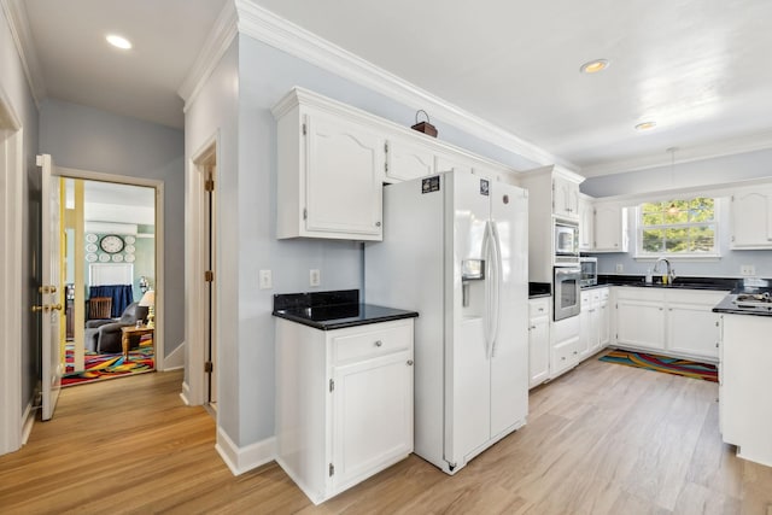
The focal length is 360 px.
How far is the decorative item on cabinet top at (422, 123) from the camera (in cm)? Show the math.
Edges: (411, 125), (438, 135)
Actual size ≈ 22.4 cm
Size in pixels = √((438 − 411)² + (135 − 125)²) = 29 px
Depth = focal length × actual size / size in pixels = 360 × 22.4 / 29 = 278.1 cm
